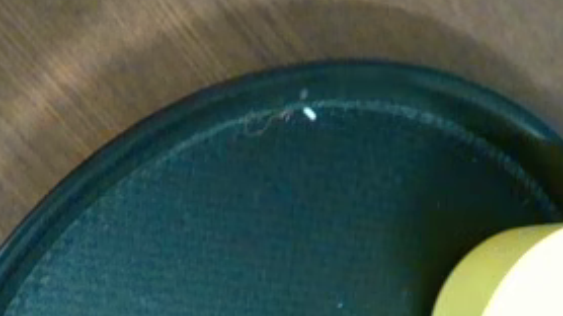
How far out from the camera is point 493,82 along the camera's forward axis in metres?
0.322

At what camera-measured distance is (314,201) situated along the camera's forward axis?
28.6cm

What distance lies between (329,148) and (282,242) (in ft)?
0.146

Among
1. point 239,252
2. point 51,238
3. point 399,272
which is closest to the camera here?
point 51,238

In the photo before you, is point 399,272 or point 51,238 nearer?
point 51,238

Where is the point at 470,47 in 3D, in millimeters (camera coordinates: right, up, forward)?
(86, 50, 317)

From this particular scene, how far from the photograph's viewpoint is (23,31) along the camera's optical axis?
9.38 inches

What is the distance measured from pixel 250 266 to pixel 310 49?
0.094m

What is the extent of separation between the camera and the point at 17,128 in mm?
239

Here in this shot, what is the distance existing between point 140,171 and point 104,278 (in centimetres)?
4.5

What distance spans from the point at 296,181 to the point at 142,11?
0.303 ft

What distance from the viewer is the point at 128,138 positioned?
0.800 feet

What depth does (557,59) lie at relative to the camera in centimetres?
33.7

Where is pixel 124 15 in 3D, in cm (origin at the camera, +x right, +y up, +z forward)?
(-6.0, 5.4, 25.3)

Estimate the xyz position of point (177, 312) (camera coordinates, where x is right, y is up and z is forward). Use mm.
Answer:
(-43, -64, 264)

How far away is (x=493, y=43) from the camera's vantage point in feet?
1.053

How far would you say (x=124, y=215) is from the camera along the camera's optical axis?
0.254 metres

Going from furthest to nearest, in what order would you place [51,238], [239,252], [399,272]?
[399,272] > [239,252] > [51,238]

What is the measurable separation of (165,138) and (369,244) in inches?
4.18

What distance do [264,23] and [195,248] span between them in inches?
3.76

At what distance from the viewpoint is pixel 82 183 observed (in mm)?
240

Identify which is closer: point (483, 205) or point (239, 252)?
point (239, 252)

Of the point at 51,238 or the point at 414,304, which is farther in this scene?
the point at 414,304
